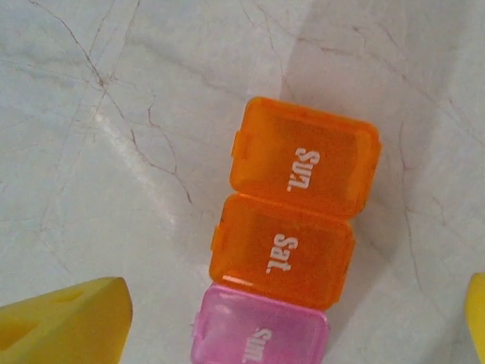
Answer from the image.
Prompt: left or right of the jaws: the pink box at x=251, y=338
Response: My answer: left.

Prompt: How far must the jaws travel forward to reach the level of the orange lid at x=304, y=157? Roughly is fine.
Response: It's 3 cm.

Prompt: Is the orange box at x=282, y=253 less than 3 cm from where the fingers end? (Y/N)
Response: Y

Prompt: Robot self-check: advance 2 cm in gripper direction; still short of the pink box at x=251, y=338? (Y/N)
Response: N

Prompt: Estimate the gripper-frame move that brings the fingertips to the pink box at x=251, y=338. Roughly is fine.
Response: Go 1 cm left, 3 cm down and 1 cm forward.

